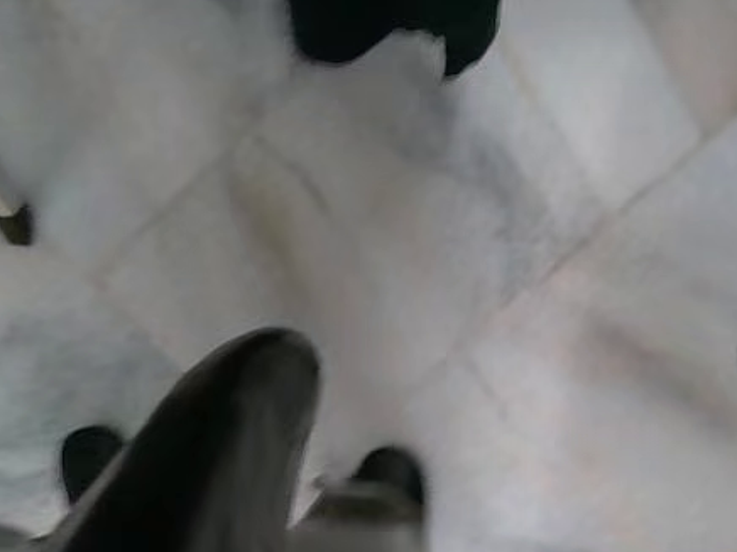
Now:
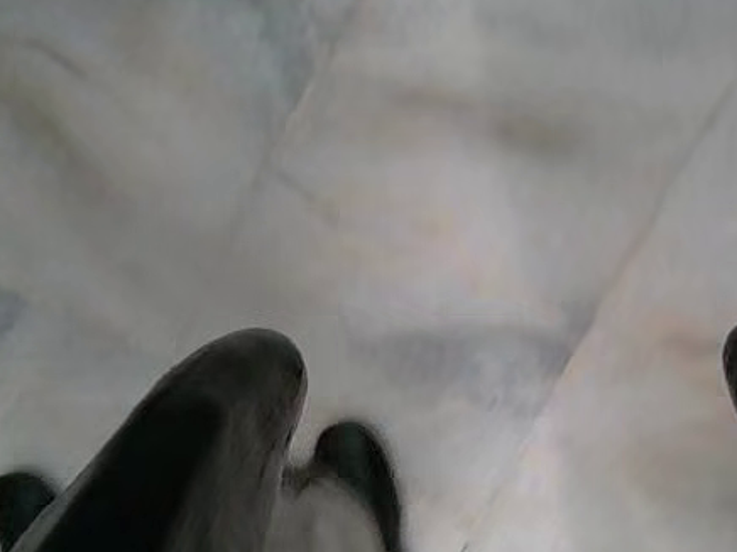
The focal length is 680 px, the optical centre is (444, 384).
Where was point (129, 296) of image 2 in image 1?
hidden
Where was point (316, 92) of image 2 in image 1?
[529, 299]
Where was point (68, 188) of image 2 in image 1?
[273, 302]
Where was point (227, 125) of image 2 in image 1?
[437, 299]
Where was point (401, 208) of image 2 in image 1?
[565, 428]
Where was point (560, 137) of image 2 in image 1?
[729, 416]
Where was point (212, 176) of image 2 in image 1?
[406, 338]
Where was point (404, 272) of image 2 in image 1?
[547, 486]
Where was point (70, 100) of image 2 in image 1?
[306, 226]
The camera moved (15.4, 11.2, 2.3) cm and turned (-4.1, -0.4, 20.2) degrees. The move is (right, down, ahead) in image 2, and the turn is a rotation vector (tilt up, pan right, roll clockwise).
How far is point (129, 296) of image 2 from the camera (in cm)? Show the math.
In image 1: hidden, so can't triangulate
Depth by eye: about 59.8 cm
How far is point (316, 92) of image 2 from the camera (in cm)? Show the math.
In image 1: (529, 299)
Lens distortion: small
Without the rotation = (529, 299) rotated by (4.1, 0.4, -20.2) degrees = (491, 225)
Parallax in x = 491 - 316 = 175 px
Pixels from centre = 491 - 444 = 47 px
Depth = (focal length * move right - pixels from centre * move ahead) / parallax = (680 * 15.4 - 47 * 2.3) / 175 = (10472 - 108.1) / 175 = 10363.9 / 175 = 59.2 cm
